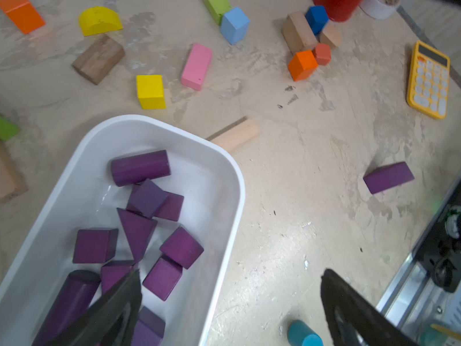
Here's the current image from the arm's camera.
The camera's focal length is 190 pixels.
Q: Suppose the image is a map with north at the bottom. Is the lime-green block at (x=6, y=132) north of the purple cube at (x=96, y=240)?
A: no
Q: If this photo were rotated 90 degrees counterclockwise, would the pink bar be above or below the lime-green block at (x=6, y=132)?
A: above
Q: If you listed the objects in the order a Hebrew reader scans a line, which comes first, the purple cube at (x=96, y=240) or the pink bar?
A: the pink bar
Q: Relative to the lime-green block at (x=6, y=132), is the camera's pointing error a leftward one?
A: no
Q: Measuring in pixels up from the bottom edge of the photo, is the pink bar at a lesser height than the purple cube at (x=96, y=240)?
A: no
